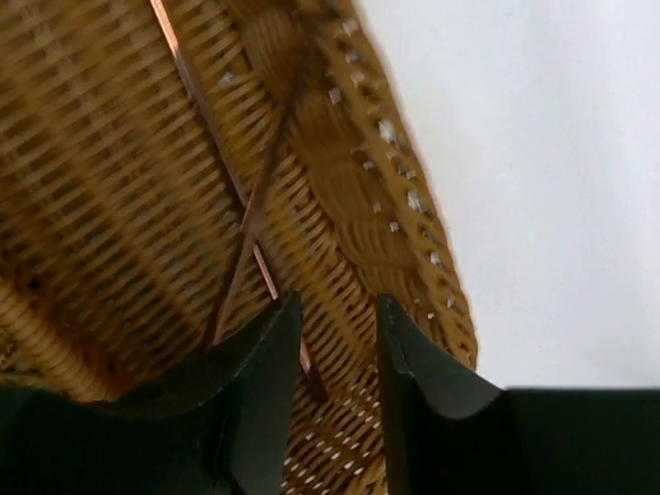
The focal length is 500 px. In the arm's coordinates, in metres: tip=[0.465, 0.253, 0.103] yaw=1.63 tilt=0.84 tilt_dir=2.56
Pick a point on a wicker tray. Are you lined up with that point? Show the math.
Wicker tray: at (92, 204)
Where the gripper would land if lowered vertically: (244, 249)
Gap right in the picture: about -0.056 m
Gap up in the picture: about 0.024 m
Picture right, in the arm's axes = (cos(yaw), sin(yaw)) = (cos(1.63), sin(1.63)) = (-0.059, 0.998)
Picture up, in the arm's axes = (-sin(yaw), cos(yaw)) = (-0.998, -0.059)
Move = gap right * picture right + gap up * picture up = -0.056 * (-0.059, 0.998) + 0.024 * (-0.998, -0.059) = (-0.021, -0.057) m
Target = tip + move = (0.465, 0.253) + (-0.021, -0.057) = (0.444, 0.196) m
Length of the move = sqrt((-0.021)^2 + (-0.057)^2) = 0.061 m
Lined up (within 0.02 m)? 0.061 >= 0.02, so no
